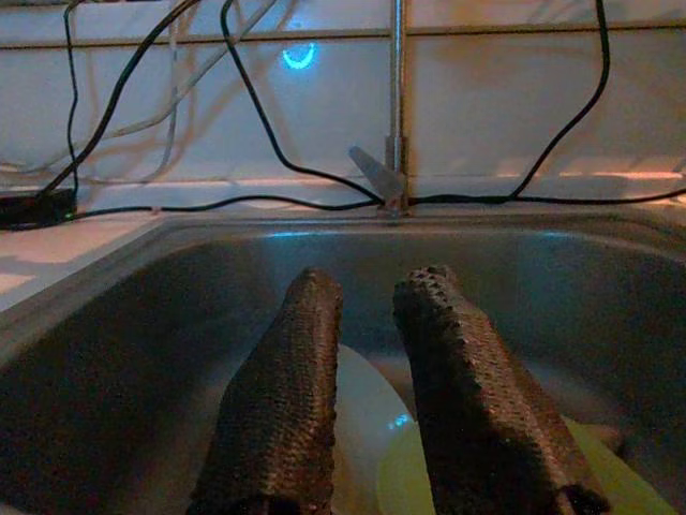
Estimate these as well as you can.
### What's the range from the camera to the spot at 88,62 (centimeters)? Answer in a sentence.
Measured from the camera, the spot at 88,62 is 47.9 cm away.

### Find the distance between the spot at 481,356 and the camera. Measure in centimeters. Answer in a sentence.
Relative to the camera, the spot at 481,356 sits at a depth of 6.7 cm.

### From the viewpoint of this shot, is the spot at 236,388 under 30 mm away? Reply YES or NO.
NO

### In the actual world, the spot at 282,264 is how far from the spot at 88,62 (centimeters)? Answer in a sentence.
The spot at 88,62 lies at a distance from the spot at 282,264 of about 31.5 cm.

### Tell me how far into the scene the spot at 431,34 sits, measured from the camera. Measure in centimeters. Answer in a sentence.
The spot at 431,34 has a depth from the camera of 46.7 cm.

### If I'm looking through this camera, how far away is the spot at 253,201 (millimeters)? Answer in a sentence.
From the viewpoint of this photo, the spot at 253,201 is 543 mm away.

